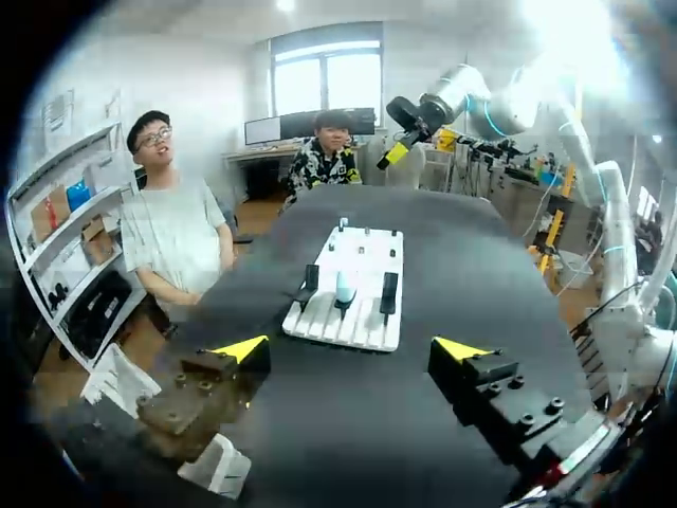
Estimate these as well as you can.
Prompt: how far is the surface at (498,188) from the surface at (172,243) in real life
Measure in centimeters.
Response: Approx. 206.6 centimeters

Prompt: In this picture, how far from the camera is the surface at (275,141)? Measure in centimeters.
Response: Approx. 239.0 centimeters

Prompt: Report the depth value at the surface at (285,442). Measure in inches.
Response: Approx. 6.4 inches

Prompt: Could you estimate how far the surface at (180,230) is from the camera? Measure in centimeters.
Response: Approx. 67.3 centimeters

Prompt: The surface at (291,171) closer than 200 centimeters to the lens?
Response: Yep

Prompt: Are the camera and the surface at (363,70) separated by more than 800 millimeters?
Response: Yep

